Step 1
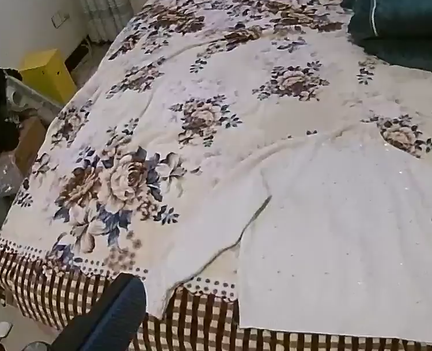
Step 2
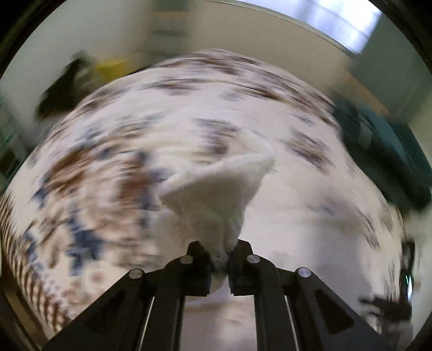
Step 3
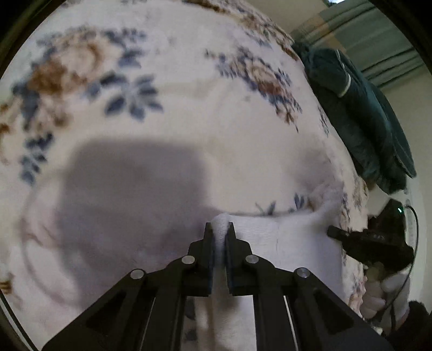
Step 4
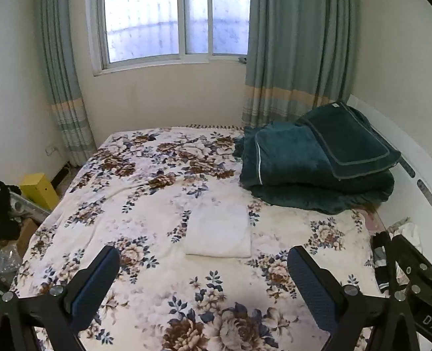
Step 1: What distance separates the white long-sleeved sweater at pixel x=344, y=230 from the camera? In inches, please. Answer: 29.3 inches
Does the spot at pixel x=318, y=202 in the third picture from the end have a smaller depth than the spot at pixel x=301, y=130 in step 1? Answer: Yes
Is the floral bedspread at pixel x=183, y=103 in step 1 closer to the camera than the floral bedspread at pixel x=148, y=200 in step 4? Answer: No
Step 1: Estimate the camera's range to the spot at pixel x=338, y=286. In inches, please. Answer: 26.4 inches
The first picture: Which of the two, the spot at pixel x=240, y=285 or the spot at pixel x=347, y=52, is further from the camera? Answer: The spot at pixel x=347, y=52
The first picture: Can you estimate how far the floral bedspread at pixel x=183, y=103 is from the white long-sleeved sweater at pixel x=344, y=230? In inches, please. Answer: 25.1 inches
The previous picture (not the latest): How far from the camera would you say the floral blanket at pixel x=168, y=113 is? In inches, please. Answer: 5.0 inches
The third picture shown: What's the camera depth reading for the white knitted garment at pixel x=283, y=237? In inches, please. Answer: 6.4 inches
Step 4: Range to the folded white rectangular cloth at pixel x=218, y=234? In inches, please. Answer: 28.4 inches
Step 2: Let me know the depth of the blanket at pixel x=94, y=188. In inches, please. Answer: 10.7 inches
